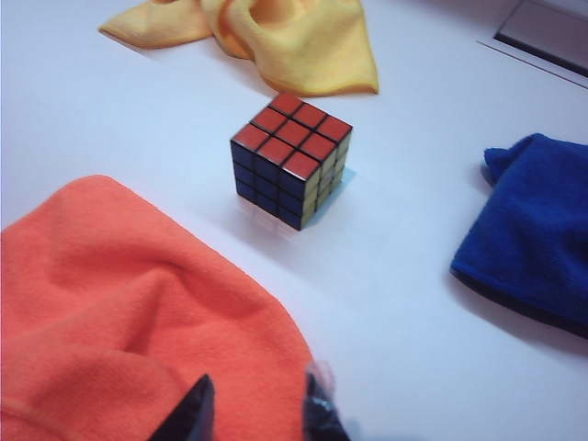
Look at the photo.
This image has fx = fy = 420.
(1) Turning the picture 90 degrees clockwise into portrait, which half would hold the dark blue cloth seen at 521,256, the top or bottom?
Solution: bottom
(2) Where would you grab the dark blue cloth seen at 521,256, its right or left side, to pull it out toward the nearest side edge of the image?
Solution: right
